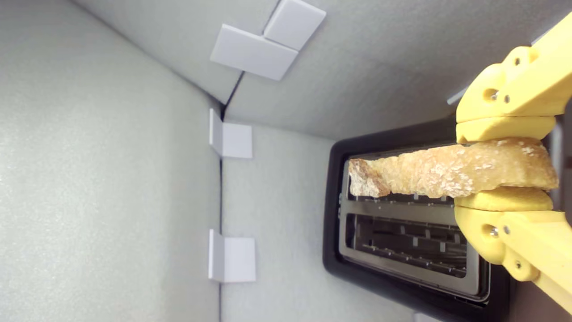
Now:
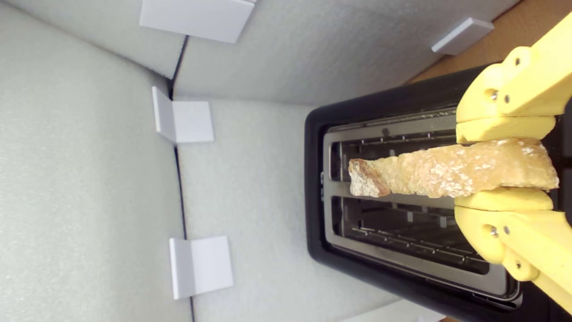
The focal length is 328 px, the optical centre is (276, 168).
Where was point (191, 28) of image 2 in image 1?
[248, 66]
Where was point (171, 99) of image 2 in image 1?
[222, 121]
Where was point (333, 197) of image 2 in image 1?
[348, 215]
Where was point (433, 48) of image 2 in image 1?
[448, 101]
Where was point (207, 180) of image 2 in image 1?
[242, 189]
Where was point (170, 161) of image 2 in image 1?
[215, 170]
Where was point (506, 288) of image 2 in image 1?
[478, 290]
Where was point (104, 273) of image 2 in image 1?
[161, 244]
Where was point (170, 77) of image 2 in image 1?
[225, 102]
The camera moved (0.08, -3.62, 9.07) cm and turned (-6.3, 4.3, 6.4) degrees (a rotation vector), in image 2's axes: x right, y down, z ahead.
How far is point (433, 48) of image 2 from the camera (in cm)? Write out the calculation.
In image 1: (448, 101)
Lens distortion: small
With the camera's turn undone = (448, 101) rotated by (6.3, -4.3, -6.4) degrees = (412, 48)
Disparity in x = 412 − 433 = -21 px
Pixels from centre = 412 − 276 = 136 px
Depth = (focal length × move right − pixels from centre × move ahead) ÷ disparity = (328 × 0.08 − 136 × 9.07) ÷ (-21) = (26.24 − 1233.52) ÷ (-21) = -1207.28 ÷ (-21) = 57.5 cm
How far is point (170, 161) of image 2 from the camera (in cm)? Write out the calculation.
In image 1: (215, 170)
Lens distortion: small
With the camera's turn undone = (215, 170) rotated by (6.3, -4.3, -6.4) degrees = (187, 142)
Disparity in y = 142 − 161 = -19 px
Pixels from centre = 142 − 168 = -26 px
Depth = (focal length × move down − pixels from centre × move ahead) ÷ disparity = (328 × (-3.62) − (-26) × 9.07) ÷ (-19) = (-1187.36 − (-235.82)) ÷ (-19) = -951.54 ÷ (-19) = 50.1 cm
